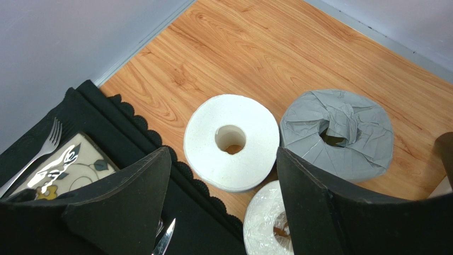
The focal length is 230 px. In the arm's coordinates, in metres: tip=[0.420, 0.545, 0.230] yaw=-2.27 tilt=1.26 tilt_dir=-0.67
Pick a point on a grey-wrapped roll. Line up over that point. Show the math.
Grey-wrapped roll: at (337, 111)
Where the gripper would land: (231, 178)
Gap right in the picture ≈ 0.113 m
Gap up in the picture ≈ 0.063 m
Picture right, in the arm's axes = (cos(yaw), sin(yaw)) = (cos(-2.27), sin(-2.27)) = (-0.644, -0.765)
Picture up, in the arm's axes = (-sin(yaw), cos(yaw)) = (0.765, -0.644)
Move = gap right · picture right + gap up · picture up = 0.113 · (-0.644, -0.765) + 0.063 · (0.765, -0.644) = (-0.025, -0.127) m
Goal = tip + move = (0.420, 0.545) + (-0.025, -0.127) = (0.395, 0.418) m
Distance to move = √((-0.025)² + (-0.127)²) = 0.129 m
Lined up before the move (within 0.02 m)? 0.129 ≥ 0.02, so no
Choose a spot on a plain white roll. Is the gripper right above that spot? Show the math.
Plain white roll: at (231, 121)
Where the gripper would land: (231, 178)
Gap right in the picture ≈ 0.001 m
Gap up in the picture ≈ 0.064 m
Picture right, in the arm's axes = (cos(yaw), sin(yaw)) = (cos(-2.27), sin(-2.27)) = (-0.644, -0.765)
Picture up, in the arm's axes = (-sin(yaw), cos(yaw)) = (0.765, -0.644)
Move = gap right · picture right + gap up · picture up = 0.001 · (-0.644, -0.765) + 0.064 · (0.765, -0.644) = (0.048, -0.042) m
Goal = tip + move = (0.420, 0.545) + (0.048, -0.042) = (0.468, 0.503) m
Distance to move = √(0.048² + (-0.042)²) = 0.064 m
Lined up (within 0.02 m)? 0.064 ≥ 0.02, so no
